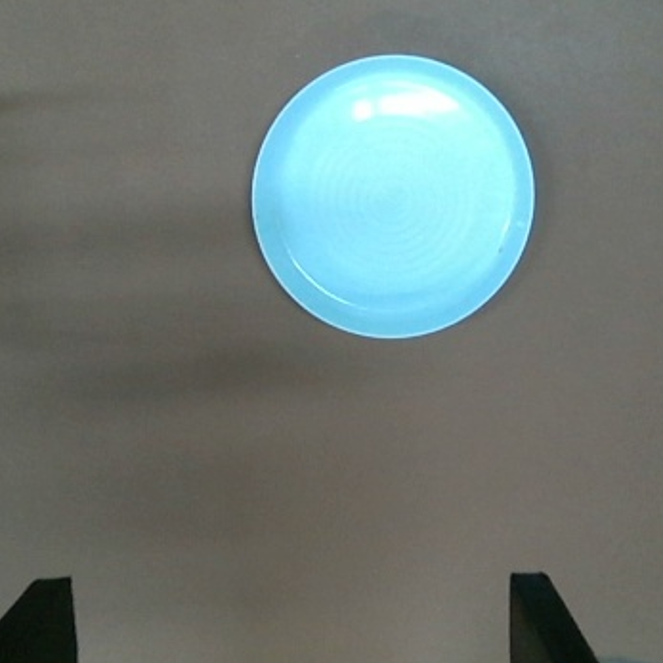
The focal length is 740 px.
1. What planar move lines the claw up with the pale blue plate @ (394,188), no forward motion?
right: 0.050 meters, up: 0.109 meters
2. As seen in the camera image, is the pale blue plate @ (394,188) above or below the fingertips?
above
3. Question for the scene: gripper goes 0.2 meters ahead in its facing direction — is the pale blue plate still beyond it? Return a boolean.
true
